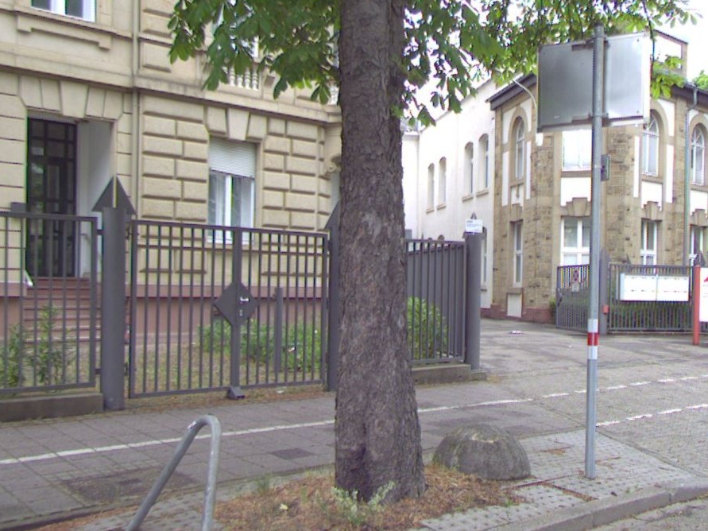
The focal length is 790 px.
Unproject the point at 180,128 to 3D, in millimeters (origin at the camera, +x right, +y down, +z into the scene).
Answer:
(-3225, -2475, 15026)

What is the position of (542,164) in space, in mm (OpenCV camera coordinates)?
(6068, -3106, 25169)

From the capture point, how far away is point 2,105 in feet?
43.6

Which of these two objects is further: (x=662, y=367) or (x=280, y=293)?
(x=662, y=367)

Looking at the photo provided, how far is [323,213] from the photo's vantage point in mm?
17254

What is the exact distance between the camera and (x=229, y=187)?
15995mm

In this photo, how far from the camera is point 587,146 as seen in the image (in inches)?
984

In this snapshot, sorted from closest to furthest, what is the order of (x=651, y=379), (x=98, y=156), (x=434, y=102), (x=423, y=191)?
(x=434, y=102) → (x=651, y=379) → (x=98, y=156) → (x=423, y=191)

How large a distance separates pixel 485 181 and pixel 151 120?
752 inches

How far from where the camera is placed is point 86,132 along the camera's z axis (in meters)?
15.9

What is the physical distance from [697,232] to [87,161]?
70.4ft

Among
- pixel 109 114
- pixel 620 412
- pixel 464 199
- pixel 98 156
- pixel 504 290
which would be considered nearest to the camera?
pixel 620 412

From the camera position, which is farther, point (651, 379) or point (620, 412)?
point (651, 379)

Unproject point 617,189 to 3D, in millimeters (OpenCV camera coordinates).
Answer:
(8237, -2288, 24301)

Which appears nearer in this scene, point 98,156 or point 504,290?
point 98,156

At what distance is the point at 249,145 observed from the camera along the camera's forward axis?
16208 mm

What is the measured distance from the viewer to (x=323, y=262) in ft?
55.8

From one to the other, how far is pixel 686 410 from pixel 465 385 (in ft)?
9.48

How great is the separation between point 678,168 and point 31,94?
20.7 metres

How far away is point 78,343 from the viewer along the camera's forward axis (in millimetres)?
8170

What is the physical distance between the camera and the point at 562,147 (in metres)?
25.1

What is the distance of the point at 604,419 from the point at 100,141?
1085cm

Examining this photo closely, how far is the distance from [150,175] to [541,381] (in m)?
7.94
